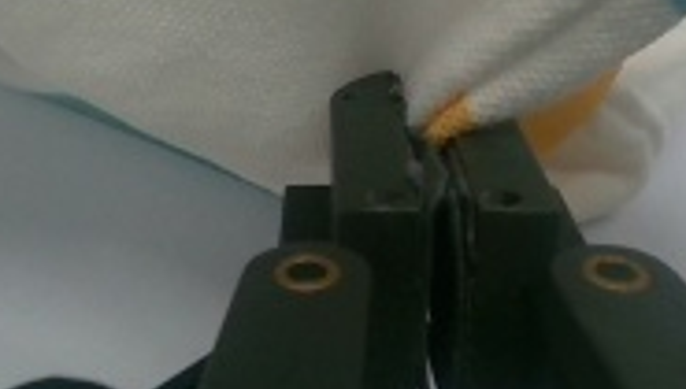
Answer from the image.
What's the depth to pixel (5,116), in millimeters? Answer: 168 millimeters
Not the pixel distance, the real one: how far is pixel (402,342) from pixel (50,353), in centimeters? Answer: 8.6 centimeters
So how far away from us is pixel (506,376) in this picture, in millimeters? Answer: 84 millimeters
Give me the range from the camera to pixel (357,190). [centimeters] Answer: 8.2 centimeters
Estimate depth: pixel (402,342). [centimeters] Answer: 8.3 centimeters
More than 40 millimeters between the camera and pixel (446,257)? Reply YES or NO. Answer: YES
